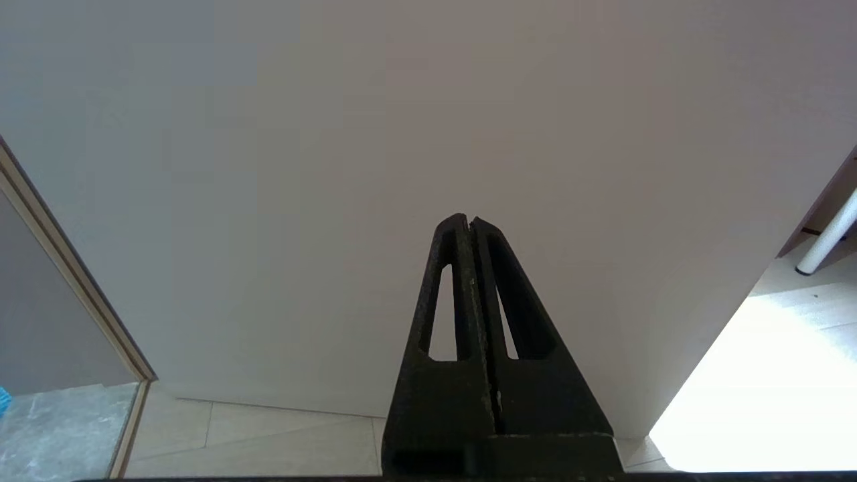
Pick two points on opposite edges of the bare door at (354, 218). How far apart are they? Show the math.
True span: about 91.1 cm
Endpoints: (57, 218), (801, 218)
Span in pixels = 801 - 57 = 744 px
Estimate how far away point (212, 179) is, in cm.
52.1
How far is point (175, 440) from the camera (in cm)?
84.8
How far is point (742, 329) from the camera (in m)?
1.076
